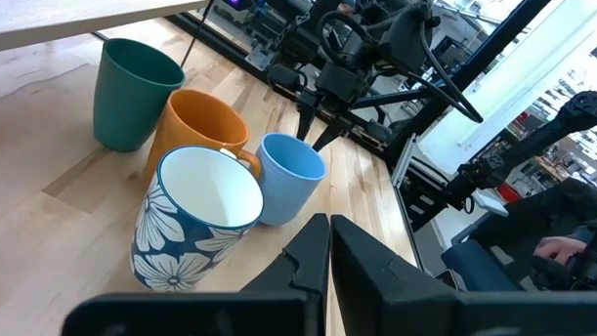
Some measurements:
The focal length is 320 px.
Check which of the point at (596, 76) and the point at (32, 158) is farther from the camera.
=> the point at (596, 76)
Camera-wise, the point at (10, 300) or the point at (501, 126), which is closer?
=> the point at (10, 300)
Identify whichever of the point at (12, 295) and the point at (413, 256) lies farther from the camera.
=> the point at (413, 256)
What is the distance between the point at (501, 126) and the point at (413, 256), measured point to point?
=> approximately 386.8 cm
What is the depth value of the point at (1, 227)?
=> approximately 21.9 cm
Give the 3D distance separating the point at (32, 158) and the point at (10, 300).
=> approximately 11.9 cm
